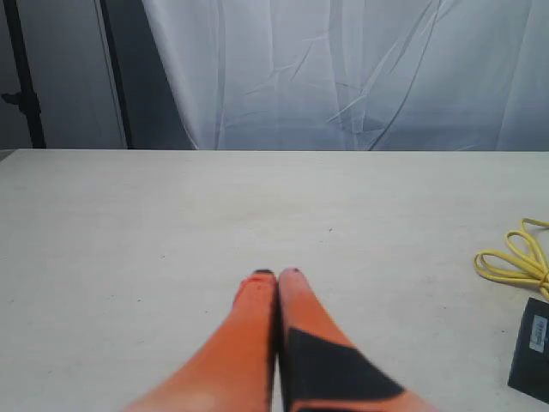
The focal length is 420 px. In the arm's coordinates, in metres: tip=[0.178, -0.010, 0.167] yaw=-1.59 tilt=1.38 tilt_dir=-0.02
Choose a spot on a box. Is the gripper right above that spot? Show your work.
Box: pixel (532, 350)
Going straight down, the gripper lands: below the picture
Gap right in the picture ≈ 0.182 m
Gap up in the picture ≈ 0.110 m
Picture right, in the arm's axes = (cos(yaw), sin(yaw)) = (cos(-1.59), sin(-1.59)) = (-0.019, -1.000)
Picture up, in the arm's axes = (-sin(yaw), cos(yaw)) = (1.000, -0.019)
Move = gap right * picture right + gap up * picture up = 0.182 * (-0.019, -1.000) + 0.110 * (1.000, -0.019) = (0.107, -0.184) m
Target = tip + move = (0.178, -0.010) + (0.107, -0.184) = (0.285, -0.194) m
Length of the move = sqrt(0.107^2 + (-0.184)^2) = 0.213 m
Lined up (within 0.02 m)? 0.213 >= 0.02, so no
